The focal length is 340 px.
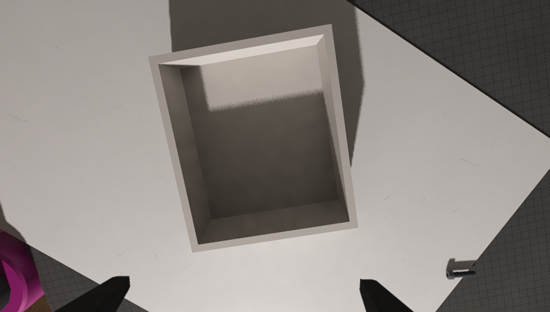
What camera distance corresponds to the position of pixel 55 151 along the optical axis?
356mm

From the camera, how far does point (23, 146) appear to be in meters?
0.356

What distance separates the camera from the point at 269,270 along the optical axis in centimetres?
37.6

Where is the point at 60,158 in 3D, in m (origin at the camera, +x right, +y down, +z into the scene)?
(-0.222, 0.002, 0.357)

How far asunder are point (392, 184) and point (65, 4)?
36.6cm

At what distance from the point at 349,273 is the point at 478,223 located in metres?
0.146

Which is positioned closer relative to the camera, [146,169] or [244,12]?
[244,12]

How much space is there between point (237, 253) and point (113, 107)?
0.649 ft

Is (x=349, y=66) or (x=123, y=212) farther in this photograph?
(x=123, y=212)

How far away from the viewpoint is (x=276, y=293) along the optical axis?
0.381m

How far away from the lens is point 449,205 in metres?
0.359

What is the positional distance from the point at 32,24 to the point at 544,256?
574mm

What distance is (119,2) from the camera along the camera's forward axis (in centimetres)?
32.8

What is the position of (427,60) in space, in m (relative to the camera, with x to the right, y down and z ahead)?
(0.147, -0.092, 0.333)

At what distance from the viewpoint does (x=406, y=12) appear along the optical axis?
0.327 metres

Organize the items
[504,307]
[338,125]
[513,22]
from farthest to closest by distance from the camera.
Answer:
[504,307]
[513,22]
[338,125]

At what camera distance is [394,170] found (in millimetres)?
353
